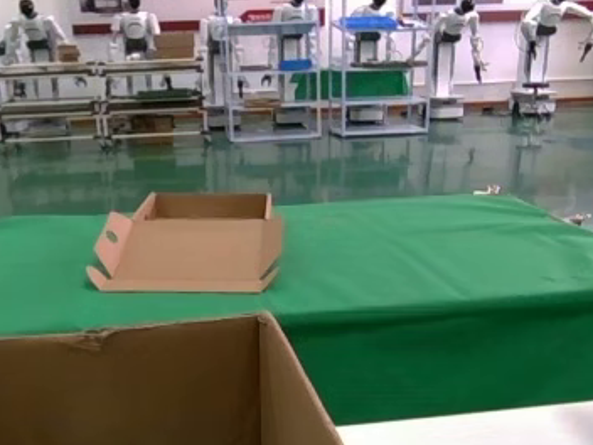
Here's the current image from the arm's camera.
- Is pixel column 240, row 231 more remote from the camera than pixel column 374, row 209? (yes/no)
- no
- Could you check if pixel column 366, row 278 is closer to the camera than 0.4 m? (yes/no)
- no
- Pixel column 489, row 21 is it farther from camera than pixel column 142, row 135? (yes/no)
- yes
- Find the depth of pixel column 138, row 39. Round it.
- 6.6 m
- Estimate how far from the lens pixel column 31, row 128 is. Round it.
- 6.6 m
- Give the 3D distance separating pixel column 138, row 39 and pixel column 31, row 128. Round it.
- 1.4 m
